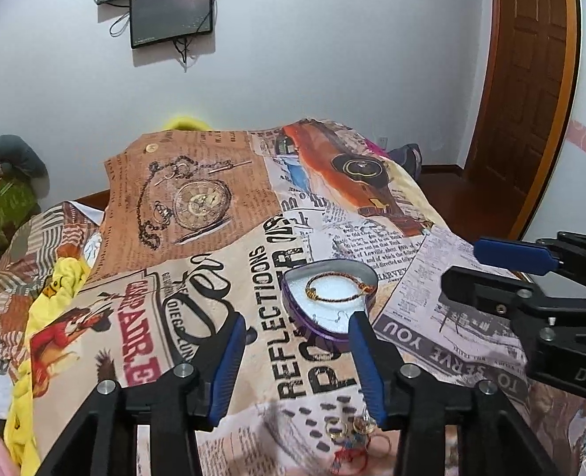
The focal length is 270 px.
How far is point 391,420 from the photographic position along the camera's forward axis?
0.061 metres

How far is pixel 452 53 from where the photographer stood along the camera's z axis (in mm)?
1320

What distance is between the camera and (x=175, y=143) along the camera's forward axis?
610 mm

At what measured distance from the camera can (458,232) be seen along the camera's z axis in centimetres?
141.3

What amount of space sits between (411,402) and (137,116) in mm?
1516

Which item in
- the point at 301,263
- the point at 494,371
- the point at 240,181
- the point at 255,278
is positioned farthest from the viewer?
the point at 240,181

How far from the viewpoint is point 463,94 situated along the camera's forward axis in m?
1.554

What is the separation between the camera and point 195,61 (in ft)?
3.502

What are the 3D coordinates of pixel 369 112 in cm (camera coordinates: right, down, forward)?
(46.6, -78.1, 151.1)

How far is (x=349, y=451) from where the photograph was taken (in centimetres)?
15.5

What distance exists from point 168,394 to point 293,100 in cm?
151.7

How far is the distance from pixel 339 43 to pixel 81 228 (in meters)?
1.482

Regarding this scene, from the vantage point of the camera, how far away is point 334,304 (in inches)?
10.08

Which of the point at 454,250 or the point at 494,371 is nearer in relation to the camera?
the point at 494,371

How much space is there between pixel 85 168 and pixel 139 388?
163.0 centimetres

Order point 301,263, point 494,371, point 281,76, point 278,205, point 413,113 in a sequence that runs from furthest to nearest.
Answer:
point 413,113 → point 281,76 → point 278,205 → point 301,263 → point 494,371

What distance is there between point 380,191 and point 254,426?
2.013 ft

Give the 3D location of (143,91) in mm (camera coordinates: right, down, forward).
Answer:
(-746, -741, 1064)

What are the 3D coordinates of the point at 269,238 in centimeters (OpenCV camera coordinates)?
(-3.2, 0.1, 37.6)

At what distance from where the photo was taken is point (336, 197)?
0.619 m

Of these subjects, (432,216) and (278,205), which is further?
(432,216)

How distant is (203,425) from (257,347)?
18.3 centimetres

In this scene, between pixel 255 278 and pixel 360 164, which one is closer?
pixel 255 278
